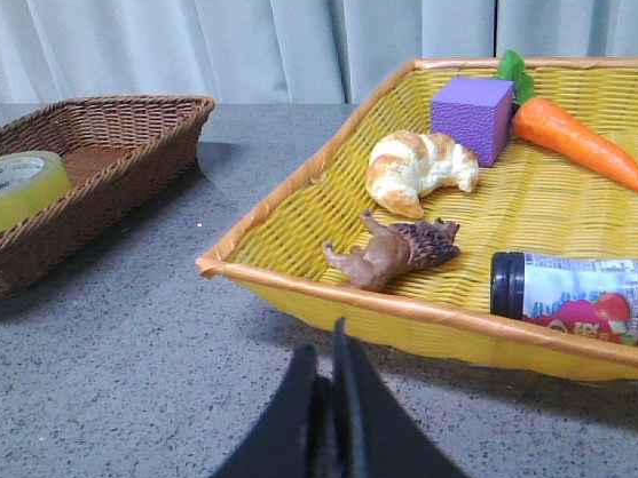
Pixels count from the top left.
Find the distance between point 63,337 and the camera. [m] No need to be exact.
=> 0.41
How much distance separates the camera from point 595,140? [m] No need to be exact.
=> 0.48
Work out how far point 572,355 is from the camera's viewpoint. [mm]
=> 261
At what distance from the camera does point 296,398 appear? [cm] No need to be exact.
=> 9
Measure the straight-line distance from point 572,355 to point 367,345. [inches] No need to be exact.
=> 5
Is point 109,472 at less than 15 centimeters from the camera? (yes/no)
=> no
